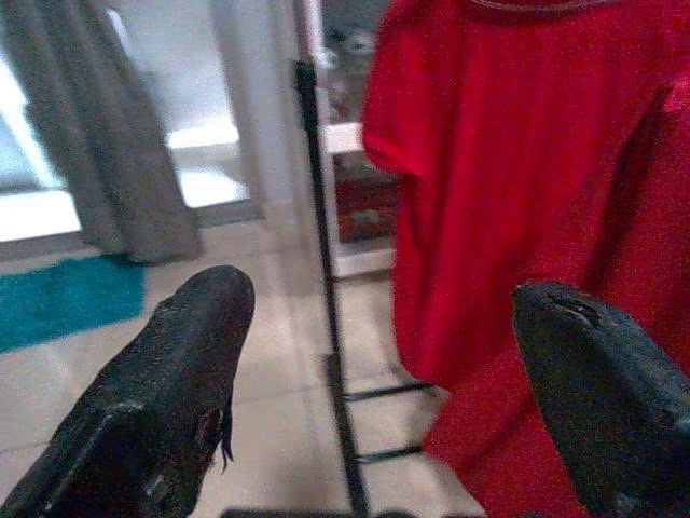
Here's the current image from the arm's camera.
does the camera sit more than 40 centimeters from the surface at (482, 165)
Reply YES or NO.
YES.
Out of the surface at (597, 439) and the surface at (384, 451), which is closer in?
The surface at (597, 439).
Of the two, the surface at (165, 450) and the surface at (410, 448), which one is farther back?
The surface at (410, 448).
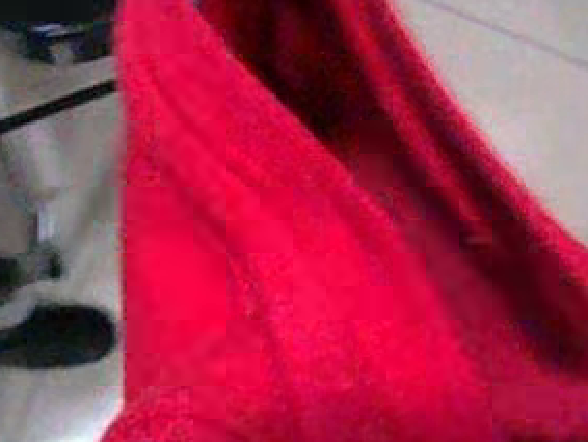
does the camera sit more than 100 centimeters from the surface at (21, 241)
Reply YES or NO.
NO.
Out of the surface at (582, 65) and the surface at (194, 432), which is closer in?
The surface at (194, 432).
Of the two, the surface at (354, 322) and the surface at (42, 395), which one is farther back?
The surface at (42, 395).
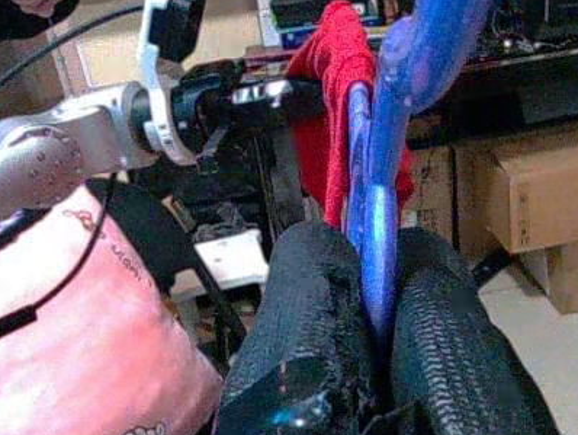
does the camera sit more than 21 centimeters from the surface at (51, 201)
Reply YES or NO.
YES.
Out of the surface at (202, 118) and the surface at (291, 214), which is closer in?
The surface at (202, 118).
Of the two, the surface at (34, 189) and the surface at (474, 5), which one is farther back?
The surface at (34, 189).
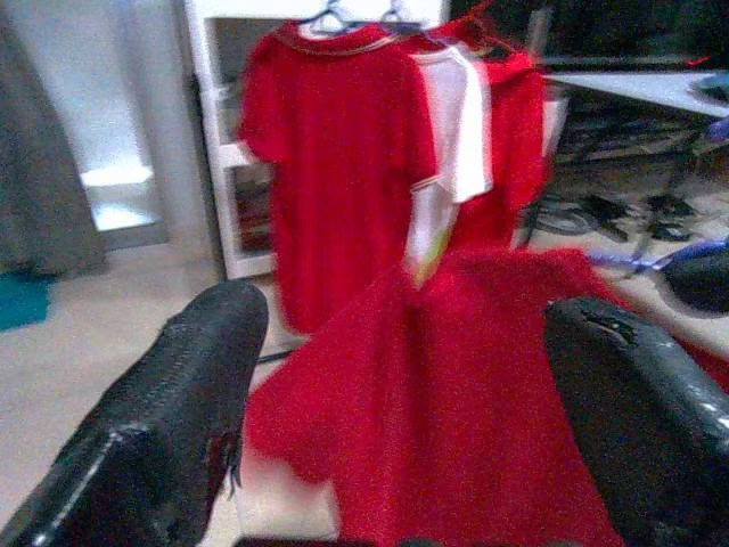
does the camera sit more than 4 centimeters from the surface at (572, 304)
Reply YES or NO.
YES.
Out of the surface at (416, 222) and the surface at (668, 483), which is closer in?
The surface at (668, 483).
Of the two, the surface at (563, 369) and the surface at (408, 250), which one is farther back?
The surface at (408, 250).
